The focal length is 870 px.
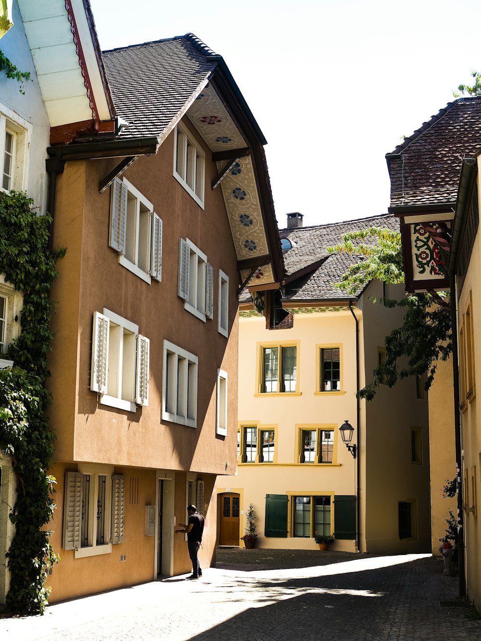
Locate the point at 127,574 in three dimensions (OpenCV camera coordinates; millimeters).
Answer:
(-2236, 5033, 17266)

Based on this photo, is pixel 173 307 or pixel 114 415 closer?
pixel 114 415

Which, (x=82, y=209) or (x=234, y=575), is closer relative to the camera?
(x=82, y=209)

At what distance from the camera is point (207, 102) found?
1955cm

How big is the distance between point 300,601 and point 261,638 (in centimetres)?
425

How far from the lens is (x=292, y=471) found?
102 feet

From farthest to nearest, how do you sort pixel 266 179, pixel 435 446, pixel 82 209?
1. pixel 435 446
2. pixel 266 179
3. pixel 82 209

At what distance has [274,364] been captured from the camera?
32344mm

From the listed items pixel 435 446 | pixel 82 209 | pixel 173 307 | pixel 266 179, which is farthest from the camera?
pixel 435 446

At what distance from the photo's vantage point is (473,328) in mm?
13547

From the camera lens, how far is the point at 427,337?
22.9 meters

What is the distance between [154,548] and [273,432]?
13282mm

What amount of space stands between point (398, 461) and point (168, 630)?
72.6 feet

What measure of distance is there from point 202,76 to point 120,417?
6935 millimetres

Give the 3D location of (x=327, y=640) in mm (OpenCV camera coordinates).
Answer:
(1066, 3910, 10633)

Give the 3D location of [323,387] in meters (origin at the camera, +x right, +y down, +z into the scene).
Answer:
(3.00, 2.42, 31.48)

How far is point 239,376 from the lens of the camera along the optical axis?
32.7 m

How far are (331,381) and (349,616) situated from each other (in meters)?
18.6

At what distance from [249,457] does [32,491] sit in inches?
767

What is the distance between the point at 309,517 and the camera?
30656 millimetres

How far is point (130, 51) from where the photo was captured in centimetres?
2086

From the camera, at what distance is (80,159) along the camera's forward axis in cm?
1416
